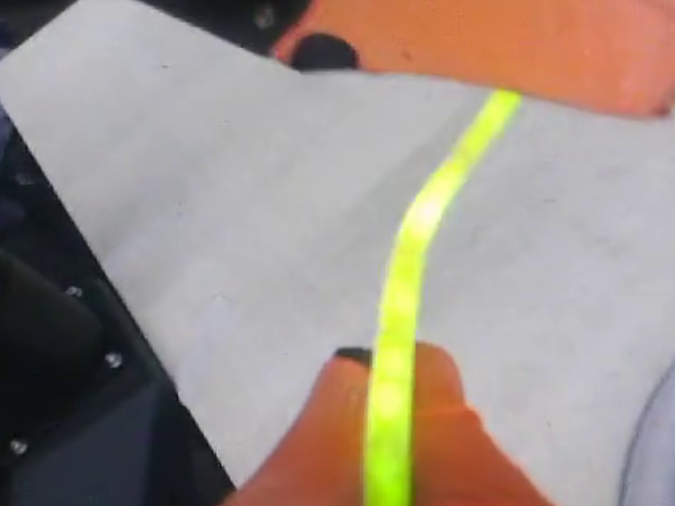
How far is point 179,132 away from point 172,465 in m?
0.276

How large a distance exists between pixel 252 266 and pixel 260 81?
0.177 meters

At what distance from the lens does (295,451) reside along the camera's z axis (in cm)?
8.6

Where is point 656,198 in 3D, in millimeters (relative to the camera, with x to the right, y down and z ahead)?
(168, -29, 405)

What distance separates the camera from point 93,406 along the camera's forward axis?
48.1cm

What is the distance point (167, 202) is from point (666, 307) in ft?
1.179

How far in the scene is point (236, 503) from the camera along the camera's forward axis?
0.077m

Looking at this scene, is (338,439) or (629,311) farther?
(629,311)

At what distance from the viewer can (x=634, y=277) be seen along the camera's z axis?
38.8 cm

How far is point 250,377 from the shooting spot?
0.466m

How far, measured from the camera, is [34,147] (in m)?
0.711

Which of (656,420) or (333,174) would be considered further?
(333,174)

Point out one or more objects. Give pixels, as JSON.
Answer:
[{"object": "stick", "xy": [416, 229]}]

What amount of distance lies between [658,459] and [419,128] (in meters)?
0.258

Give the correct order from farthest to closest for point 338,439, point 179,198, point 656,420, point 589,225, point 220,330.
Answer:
point 179,198 → point 220,330 → point 589,225 → point 656,420 → point 338,439

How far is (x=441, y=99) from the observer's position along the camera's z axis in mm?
515

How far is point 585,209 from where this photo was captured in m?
0.421

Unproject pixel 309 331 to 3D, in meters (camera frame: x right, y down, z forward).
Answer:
(-0.016, 0.046, 0.463)
